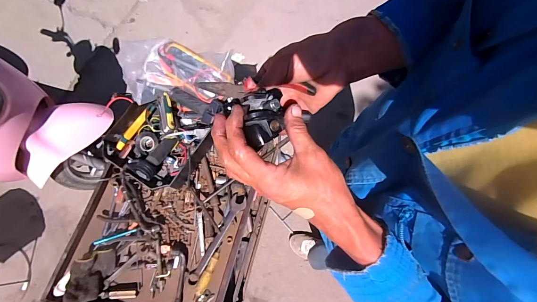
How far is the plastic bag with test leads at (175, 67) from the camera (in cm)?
72.1
